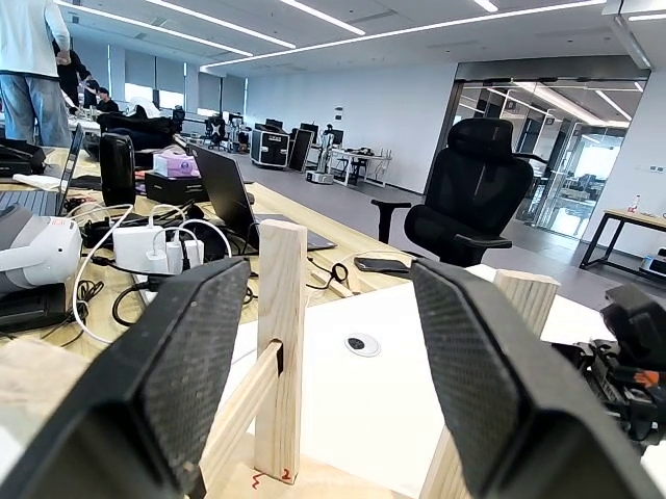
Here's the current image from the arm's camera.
[INFO] camera depth of the tall back leg at (286,342): 21 centimetres
[INFO] camera depth of the spot at (477,288): 7 centimetres
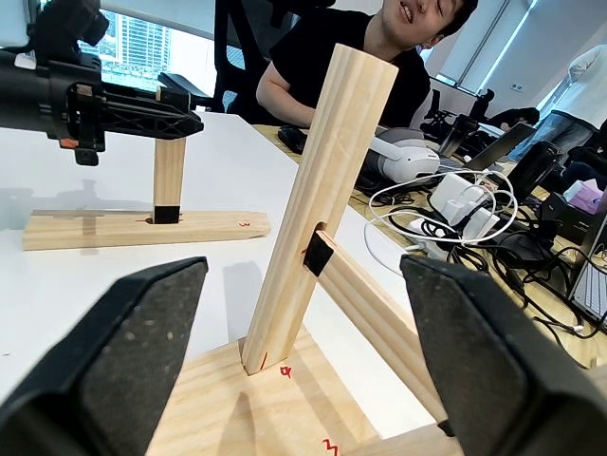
[INFO] camera depth of the spot at (362,116): 16 centimetres
[INFO] camera depth of the spot at (334,112): 15 centimetres
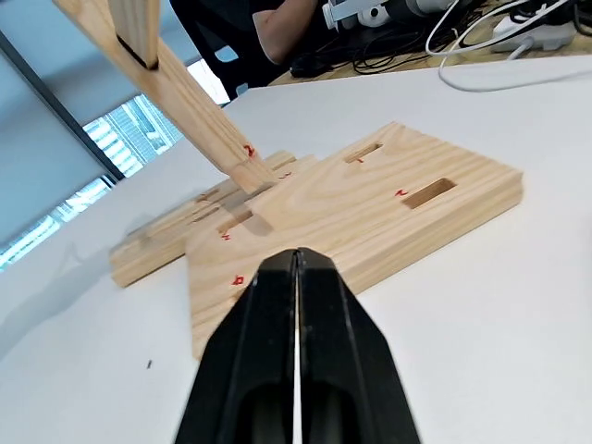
[INFO] camera depth of the board at (388,208): 20 centimetres
[INFO] camera depth of the spot at (133,322): 26 centimetres
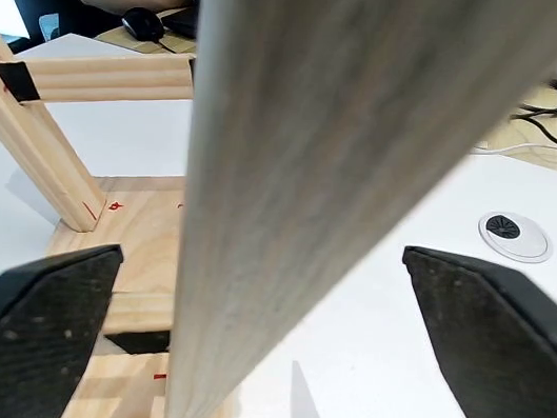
[INFO] camera depth of the spot at (83,90): 20 centimetres
[INFO] camera depth of the spot at (141,155): 31 centimetres
